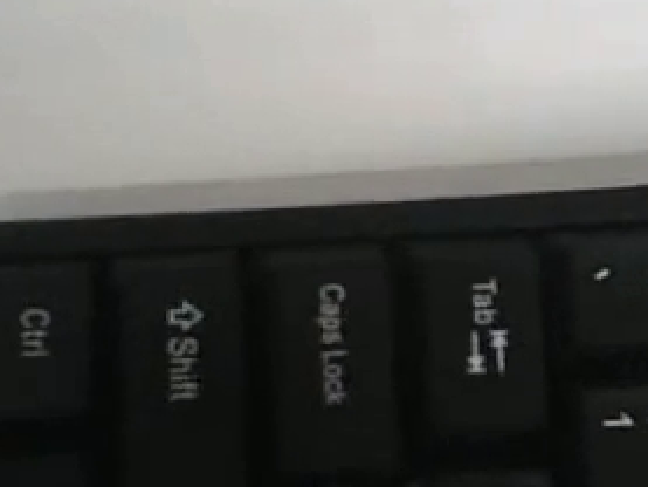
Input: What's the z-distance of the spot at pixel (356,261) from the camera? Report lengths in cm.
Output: 14.6 cm.
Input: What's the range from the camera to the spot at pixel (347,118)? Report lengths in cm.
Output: 16.9 cm.
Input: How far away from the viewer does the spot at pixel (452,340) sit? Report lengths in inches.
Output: 5.6 in.
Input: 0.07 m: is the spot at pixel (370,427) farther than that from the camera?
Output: Yep.
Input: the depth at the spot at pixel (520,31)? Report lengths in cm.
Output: 17.2 cm.
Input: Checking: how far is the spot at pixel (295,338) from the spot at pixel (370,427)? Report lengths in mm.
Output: 14 mm.
